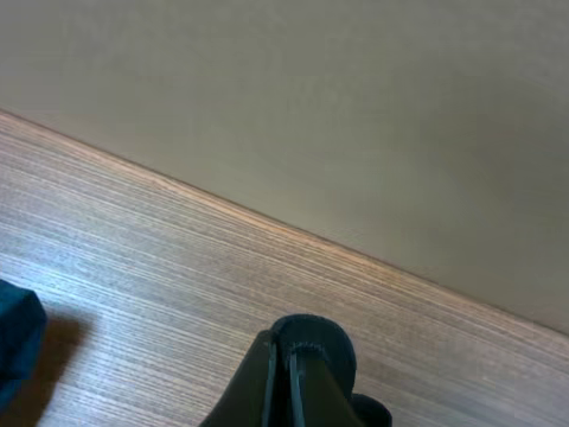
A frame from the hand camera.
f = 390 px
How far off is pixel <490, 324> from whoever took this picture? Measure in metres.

0.341 metres

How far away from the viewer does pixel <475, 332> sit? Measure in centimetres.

33.6 centimetres

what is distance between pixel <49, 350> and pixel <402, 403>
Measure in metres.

0.275 metres

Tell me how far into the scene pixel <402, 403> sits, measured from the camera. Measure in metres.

0.304 metres

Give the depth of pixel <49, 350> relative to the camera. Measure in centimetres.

28.6 centimetres

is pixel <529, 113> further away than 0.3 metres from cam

no

